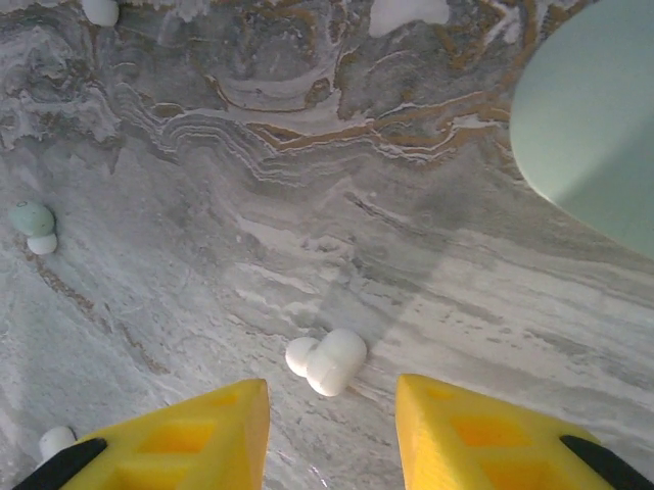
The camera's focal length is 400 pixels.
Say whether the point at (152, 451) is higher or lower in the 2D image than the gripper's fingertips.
Lower
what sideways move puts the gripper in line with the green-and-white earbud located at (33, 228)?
Left: 14.0 centimeters
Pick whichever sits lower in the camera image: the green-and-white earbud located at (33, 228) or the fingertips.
The fingertips
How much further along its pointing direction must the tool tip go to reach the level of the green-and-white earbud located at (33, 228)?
10.3 centimeters
